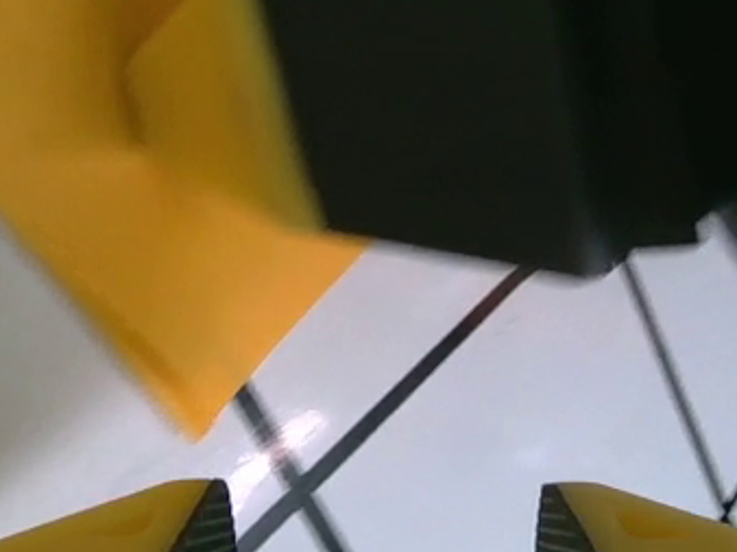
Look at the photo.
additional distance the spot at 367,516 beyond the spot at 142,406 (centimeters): 3
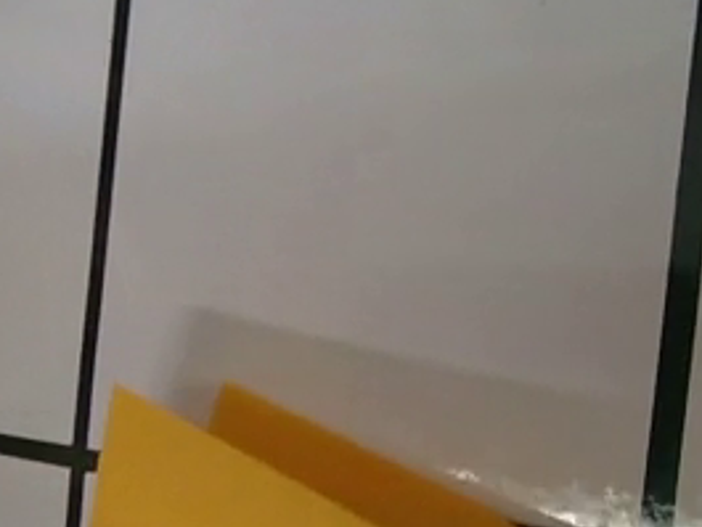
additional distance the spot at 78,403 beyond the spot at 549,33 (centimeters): 4
